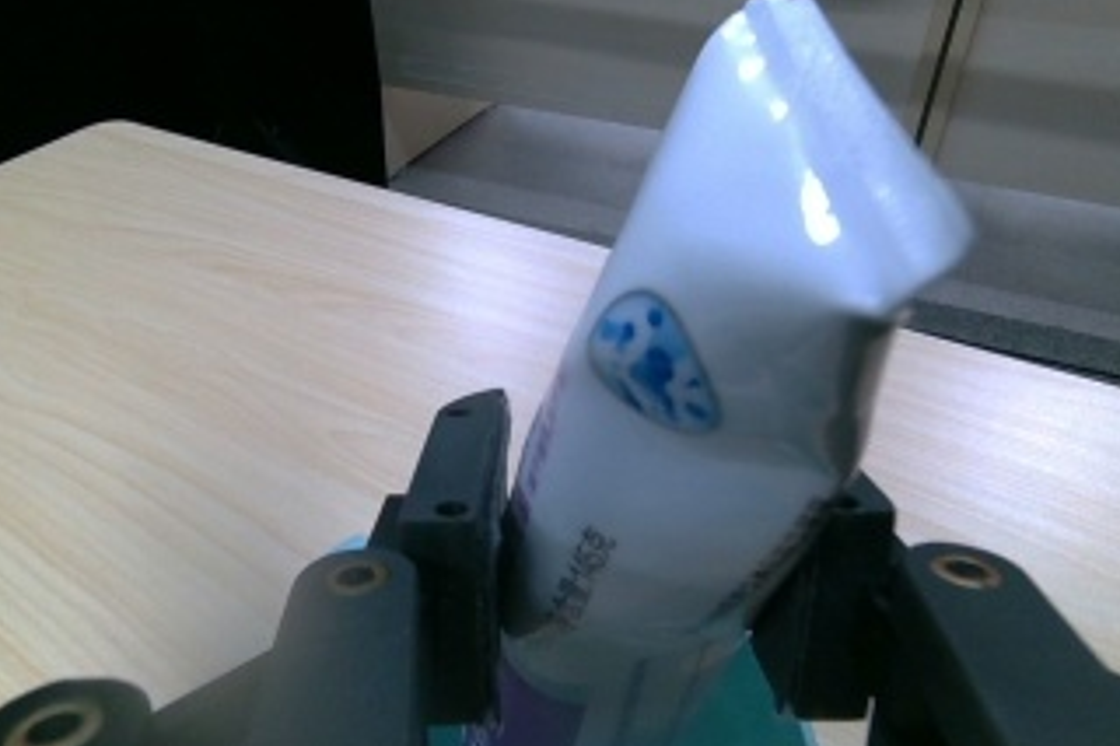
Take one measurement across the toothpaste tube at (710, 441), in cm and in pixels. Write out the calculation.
True span ≈ 2.8 cm
Edges: (559, 373), (833, 496)
Span in the image = √((833 − 559)² + (496 − 373)²) = 300 px
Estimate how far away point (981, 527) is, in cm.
26.8
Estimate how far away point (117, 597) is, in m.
0.270
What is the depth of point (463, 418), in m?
0.104
